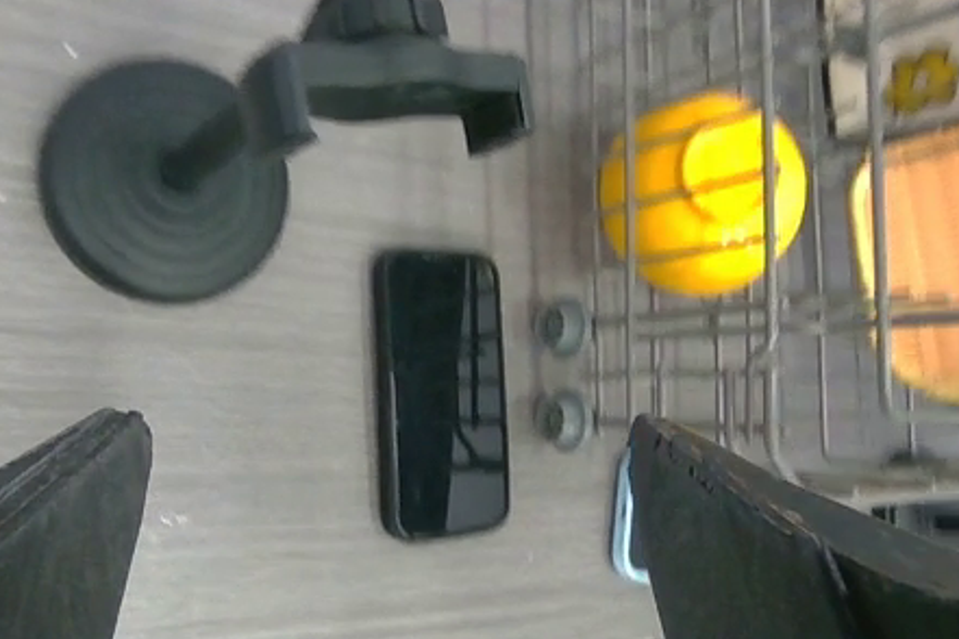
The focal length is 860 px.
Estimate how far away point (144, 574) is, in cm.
36.8
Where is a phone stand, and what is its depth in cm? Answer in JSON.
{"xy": [166, 155], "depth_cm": 37.2}
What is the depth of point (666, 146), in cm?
43.3
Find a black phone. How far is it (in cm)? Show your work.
Location: (440, 372)
Edge pixels: (435, 253), (446, 536)
Span in the image = sqrt((446 - 435)^2 + (536 - 253)^2) = 283 px
Physical span: about 14.7 cm
Depth = focal length * physical span / span in the image = 860 * 14.7 / 283 = 44.7 cm
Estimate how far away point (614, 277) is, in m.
0.53
